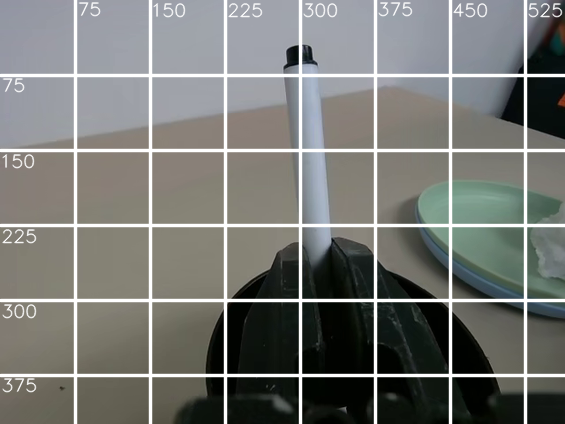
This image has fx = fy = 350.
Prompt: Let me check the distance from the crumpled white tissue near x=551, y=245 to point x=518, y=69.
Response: approx 99.4 centimetres

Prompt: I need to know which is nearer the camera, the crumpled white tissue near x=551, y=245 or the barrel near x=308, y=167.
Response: The barrel is closest.

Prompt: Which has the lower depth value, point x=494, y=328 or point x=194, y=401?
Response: It's point x=194, y=401.

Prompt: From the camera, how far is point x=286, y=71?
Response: That's 9.4 centimetres.

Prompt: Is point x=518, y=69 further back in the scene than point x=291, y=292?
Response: Yes.

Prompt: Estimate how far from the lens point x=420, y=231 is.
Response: Looks like 33.1 centimetres.

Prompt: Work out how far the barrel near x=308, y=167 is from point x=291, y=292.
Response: Roughly 3.9 centimetres in a straight line.

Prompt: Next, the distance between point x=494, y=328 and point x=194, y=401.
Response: Around 27.8 centimetres, point to point.

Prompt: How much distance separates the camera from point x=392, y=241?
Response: Approximately 34.5 centimetres.

